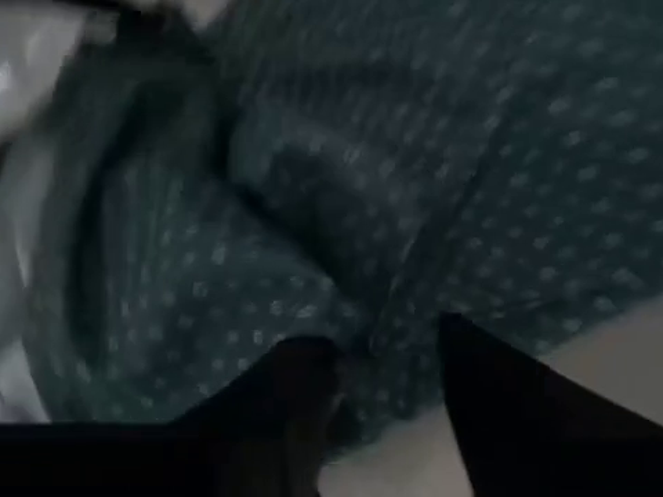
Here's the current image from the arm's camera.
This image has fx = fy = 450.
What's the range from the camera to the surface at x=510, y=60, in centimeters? Roughly 16.5 centimeters.
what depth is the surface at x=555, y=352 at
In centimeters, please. Its depth is about 14.1 centimeters.
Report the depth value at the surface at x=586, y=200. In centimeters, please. 14.5 centimeters from the camera.
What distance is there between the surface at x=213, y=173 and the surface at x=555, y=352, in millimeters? Roughly 162 millimeters.
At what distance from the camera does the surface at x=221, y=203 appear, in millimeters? Roughly 199 millimeters from the viewpoint.
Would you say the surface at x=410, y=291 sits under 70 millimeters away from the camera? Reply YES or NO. NO.
